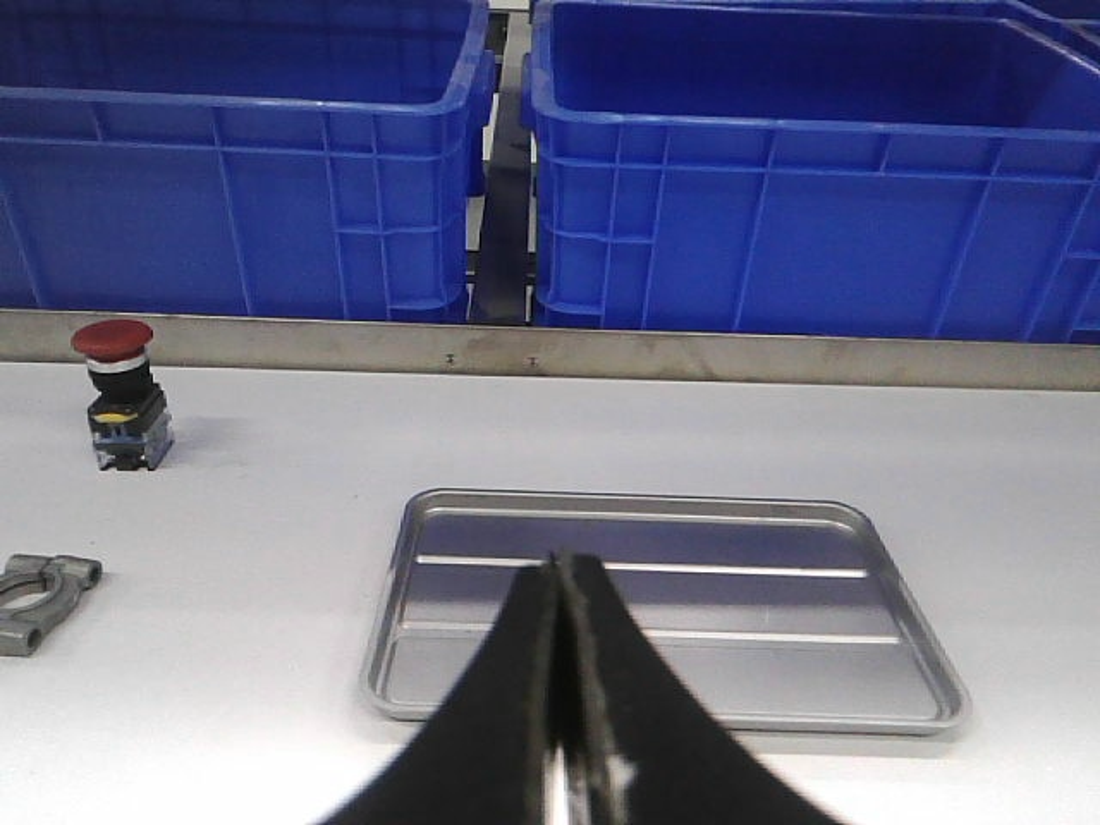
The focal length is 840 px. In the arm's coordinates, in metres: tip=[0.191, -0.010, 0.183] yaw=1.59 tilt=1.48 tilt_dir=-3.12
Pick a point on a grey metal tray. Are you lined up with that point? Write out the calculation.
Grey metal tray: at (777, 605)
Spot straight below the gripper: below the image
Offset right in the image ≈ 0.099 m
Offset up in the image ≈ 0.216 m
Image right, in the arm's axes = (cos(yaw), sin(yaw)) = (cos(1.59), sin(1.59)) = (-0.019, 1.000)
Image up, in the arm's axes = (-sin(yaw), cos(yaw)) = (-1.000, -0.019)
Move = offset right × image right + offset up × image up = 0.099 × (-0.019, 1.000) + 0.216 × (-1.000, -0.019) = (-0.218, 0.095) m
Goal = tip + move = (0.191, -0.010) + (-0.218, 0.095) = (-0.027, 0.085) m
Length of the move = √((-0.218)² + 0.095²) = 0.238 m
Lined up (within 0.02 m)? 0.238 ≥ 0.02, so no
